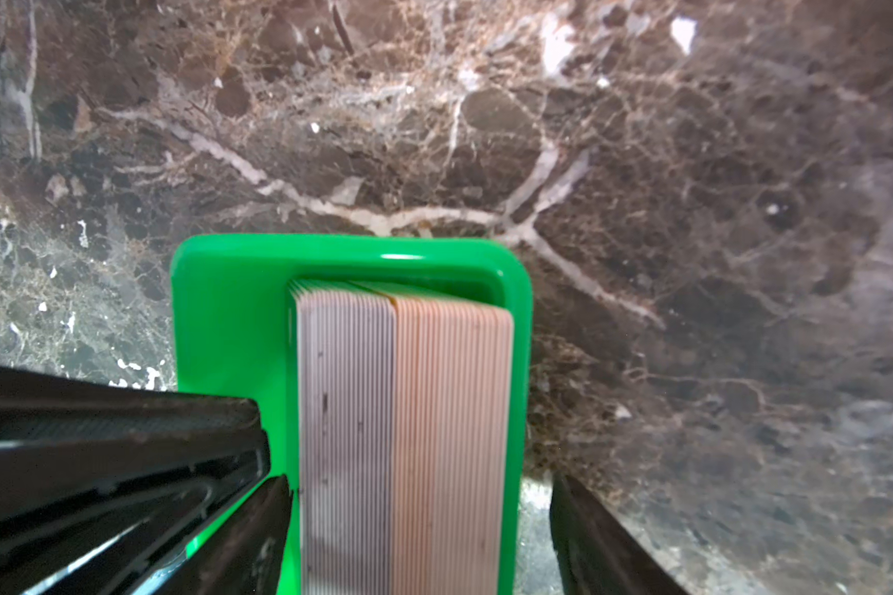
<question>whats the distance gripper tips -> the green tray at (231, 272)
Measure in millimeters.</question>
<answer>78 millimeters</answer>
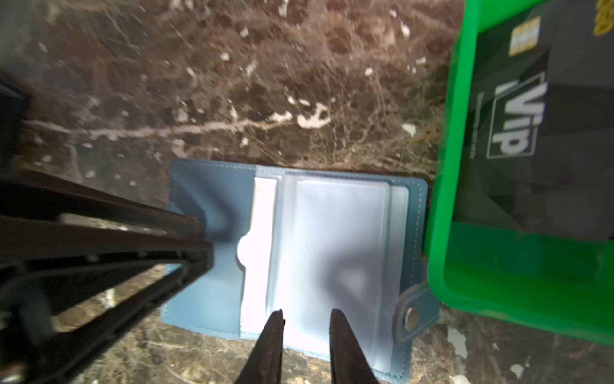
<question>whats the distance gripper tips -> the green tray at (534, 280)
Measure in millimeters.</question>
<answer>116 millimeters</answer>
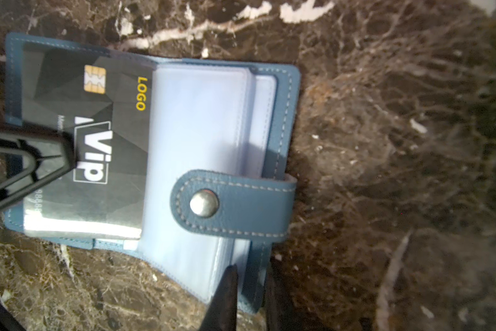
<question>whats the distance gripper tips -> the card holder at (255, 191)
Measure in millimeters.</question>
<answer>43 millimeters</answer>
